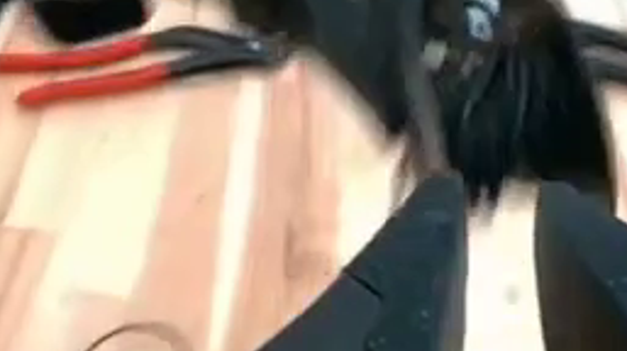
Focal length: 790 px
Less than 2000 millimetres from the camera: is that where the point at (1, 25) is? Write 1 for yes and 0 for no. 1
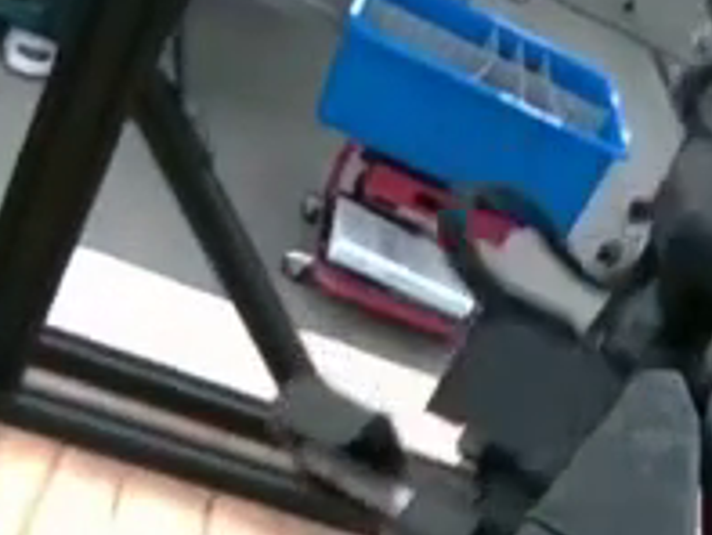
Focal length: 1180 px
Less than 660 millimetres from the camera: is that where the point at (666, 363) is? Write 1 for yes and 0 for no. 1
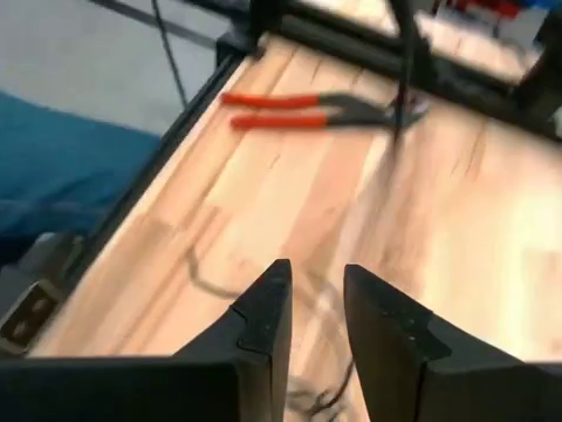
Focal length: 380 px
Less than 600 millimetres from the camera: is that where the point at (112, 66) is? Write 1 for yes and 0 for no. 0
